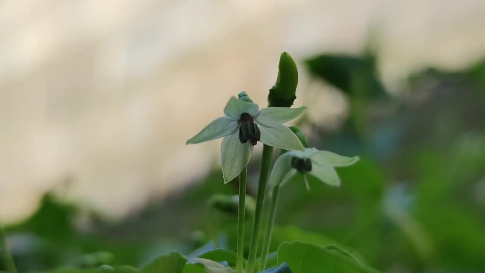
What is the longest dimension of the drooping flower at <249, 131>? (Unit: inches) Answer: 0.9
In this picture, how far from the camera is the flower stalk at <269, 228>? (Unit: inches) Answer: 5.3
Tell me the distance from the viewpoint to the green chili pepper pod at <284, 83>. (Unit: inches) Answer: 4.8
